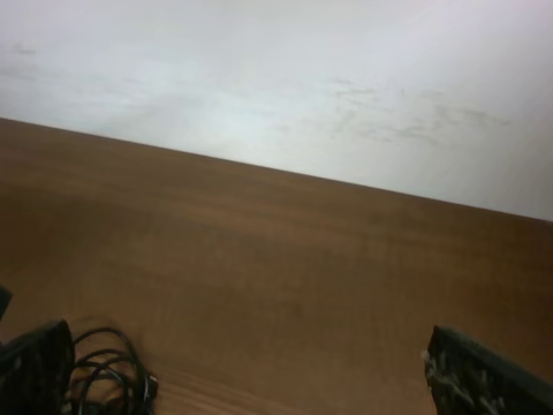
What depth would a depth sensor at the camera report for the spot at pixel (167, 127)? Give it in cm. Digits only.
68

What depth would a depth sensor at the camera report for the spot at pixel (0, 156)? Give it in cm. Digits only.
69

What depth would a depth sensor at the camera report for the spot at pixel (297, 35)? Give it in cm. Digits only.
50

